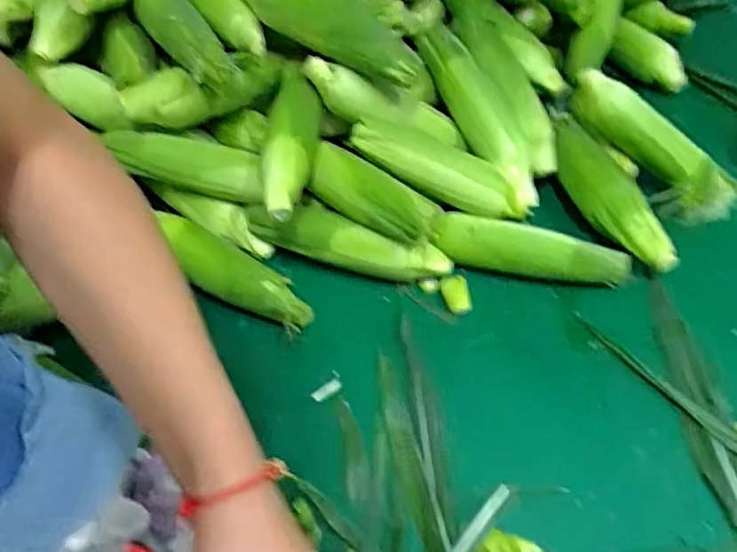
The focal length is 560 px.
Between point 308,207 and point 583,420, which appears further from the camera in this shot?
point 308,207

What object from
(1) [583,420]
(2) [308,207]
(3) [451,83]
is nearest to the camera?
(1) [583,420]

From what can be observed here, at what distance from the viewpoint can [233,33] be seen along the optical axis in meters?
0.626

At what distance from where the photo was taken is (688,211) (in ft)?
2.055

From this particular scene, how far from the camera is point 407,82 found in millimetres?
578

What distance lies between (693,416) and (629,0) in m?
0.617

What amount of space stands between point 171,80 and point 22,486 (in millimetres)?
460

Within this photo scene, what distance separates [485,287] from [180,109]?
38.9cm

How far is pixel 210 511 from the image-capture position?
9.85 inches

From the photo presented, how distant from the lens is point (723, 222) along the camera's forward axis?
0.638 meters

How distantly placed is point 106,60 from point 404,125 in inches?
13.74

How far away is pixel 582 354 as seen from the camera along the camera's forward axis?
0.550 metres

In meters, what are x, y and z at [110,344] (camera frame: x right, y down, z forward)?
(-0.130, 0.035, 0.281)

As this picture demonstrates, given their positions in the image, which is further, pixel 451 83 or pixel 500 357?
pixel 451 83

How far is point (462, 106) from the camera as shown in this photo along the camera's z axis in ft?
2.520

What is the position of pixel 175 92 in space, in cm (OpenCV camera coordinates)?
(-21.1, -20.0, 60.9)

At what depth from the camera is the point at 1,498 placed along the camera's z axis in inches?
10.43

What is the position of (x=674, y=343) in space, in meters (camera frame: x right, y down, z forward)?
(0.305, 0.067, 0.557)

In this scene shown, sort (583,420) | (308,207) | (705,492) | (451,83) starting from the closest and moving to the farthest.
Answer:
(705,492) → (583,420) → (308,207) → (451,83)

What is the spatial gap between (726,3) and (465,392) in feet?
2.711

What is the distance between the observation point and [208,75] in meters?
0.570

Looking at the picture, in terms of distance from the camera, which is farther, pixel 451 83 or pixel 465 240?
pixel 451 83

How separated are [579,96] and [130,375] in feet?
1.909
